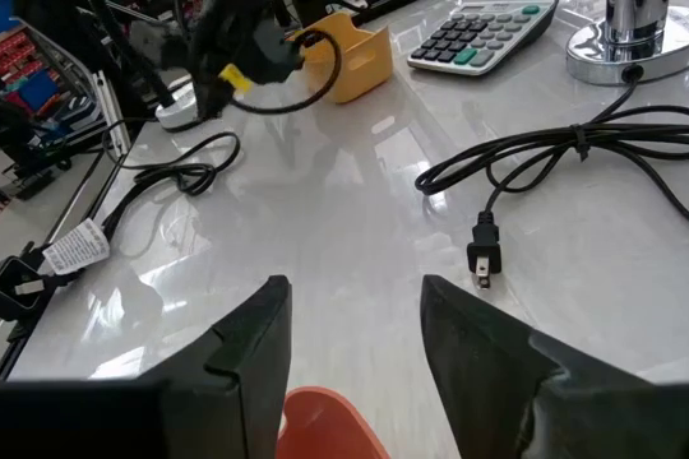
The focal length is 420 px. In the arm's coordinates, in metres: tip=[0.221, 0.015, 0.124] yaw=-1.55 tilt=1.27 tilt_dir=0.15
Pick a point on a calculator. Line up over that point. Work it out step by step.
Calculator: at (491, 27)
Spot straight below the gripper: below the picture
Offset right in the picture ~ 0.144 m
Offset up in the picture ~ 0.415 m
Picture right, in the arm's axes = (cos(yaw), sin(yaw)) = (cos(-1.55), sin(-1.55)) = (0.021, -1.000)
Picture up, in the arm's axes = (-sin(yaw), cos(yaw)) = (1.000, 0.021)
Move = offset right * picture right + offset up * picture up = 0.144 * (0.021, -1.000) + 0.415 * (1.000, 0.021) = (0.418, -0.135) m
Goal = tip + move = (0.221, 0.015) + (0.418, -0.135) = (0.639, -0.120) m
Length of the move = sqrt(0.418**2 + (-0.135)**2) = 0.439 m
Lined up before moving (within 0.02 m)? 0.439 >= 0.02, so no
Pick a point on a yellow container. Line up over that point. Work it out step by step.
Yellow container: at (366, 72)
Spot straight below the gripper: below the picture
Offset right in the picture ~ 0.003 m
Offset up in the picture ~ 0.414 m
Picture right, in the arm's axes = (cos(yaw), sin(yaw)) = (cos(-1.55), sin(-1.55)) = (0.021, -1.000)
Picture up, in the arm's axes = (-sin(yaw), cos(yaw)) = (1.000, 0.021)
Move = offset right * picture right + offset up * picture up = 0.003 * (0.021, -1.000) + 0.414 * (1.000, 0.021) = (0.414, 0.006) m
Goal = tip + move = (0.221, 0.015) + (0.414, 0.006) = (0.635, 0.021) m
Length of the move = sqrt(0.414**2 + 0.006**2) = 0.414 m
Lined up before moving (within 0.02 m)? 0.414 >= 0.02, so no
